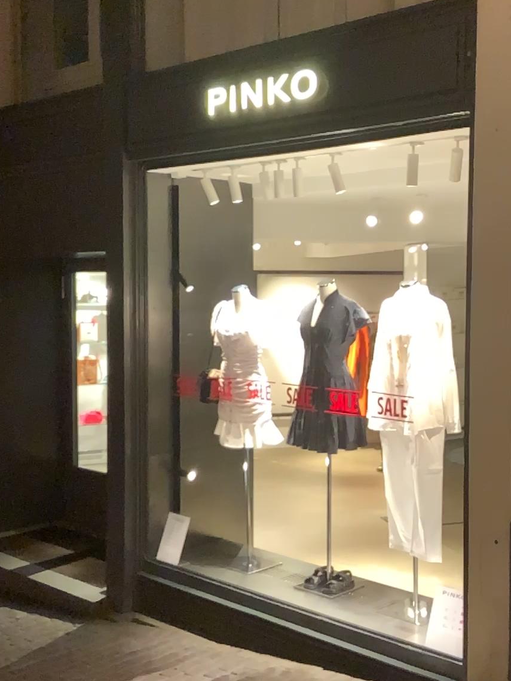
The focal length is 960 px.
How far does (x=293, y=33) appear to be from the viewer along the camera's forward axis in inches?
189

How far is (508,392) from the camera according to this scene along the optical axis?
3.91 metres

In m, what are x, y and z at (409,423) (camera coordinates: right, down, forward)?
(0.72, 0.39, 4.43)

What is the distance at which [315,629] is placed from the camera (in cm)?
495

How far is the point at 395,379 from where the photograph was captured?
15.5ft

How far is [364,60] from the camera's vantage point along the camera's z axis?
447cm

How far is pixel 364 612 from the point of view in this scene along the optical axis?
4.96 m

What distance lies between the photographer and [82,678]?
4.86 m

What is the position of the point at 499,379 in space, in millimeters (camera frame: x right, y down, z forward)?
(1016, 160, 3938)

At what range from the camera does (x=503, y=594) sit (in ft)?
13.1

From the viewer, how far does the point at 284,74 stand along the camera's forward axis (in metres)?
4.82
